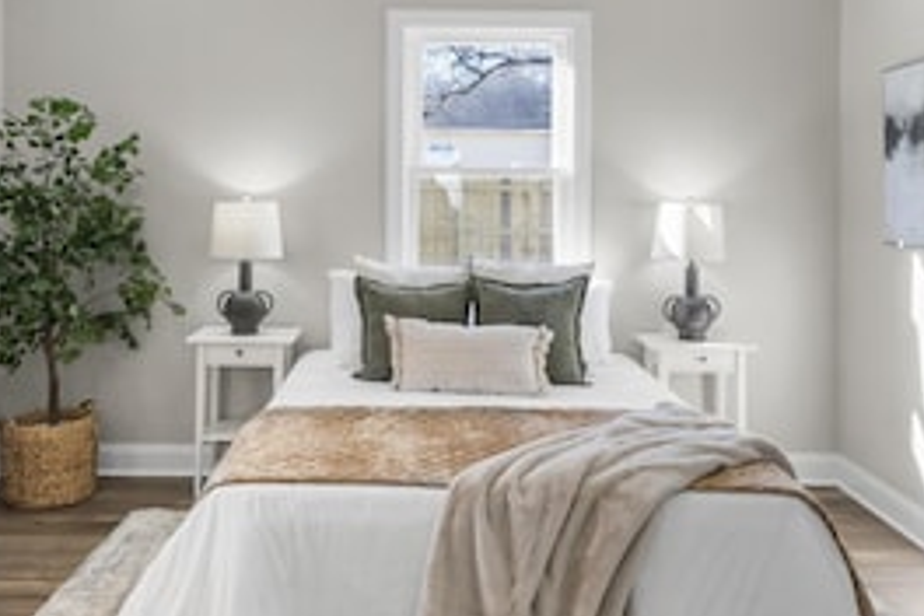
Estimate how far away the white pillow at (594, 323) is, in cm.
432.0
